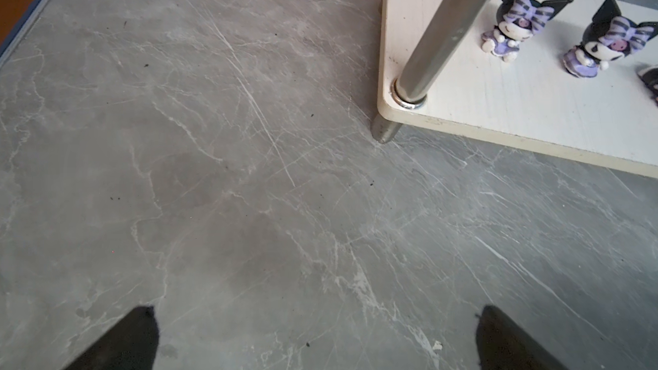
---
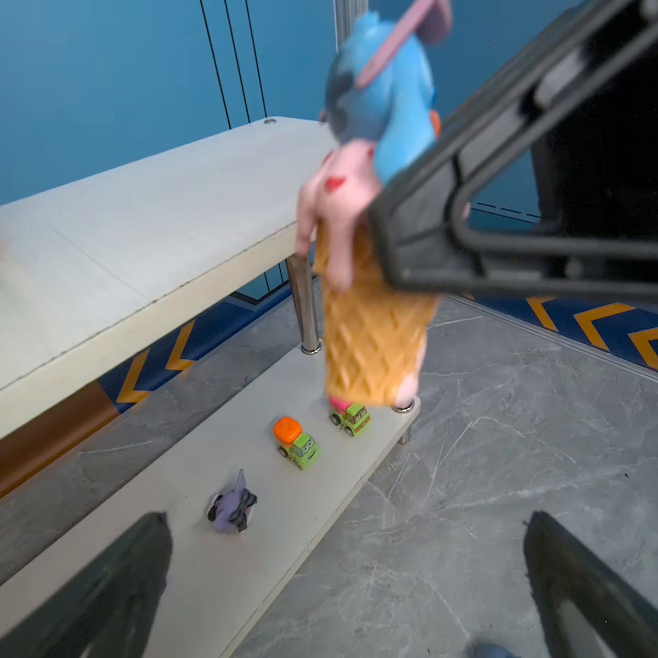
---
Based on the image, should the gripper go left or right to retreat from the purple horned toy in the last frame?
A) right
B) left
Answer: A
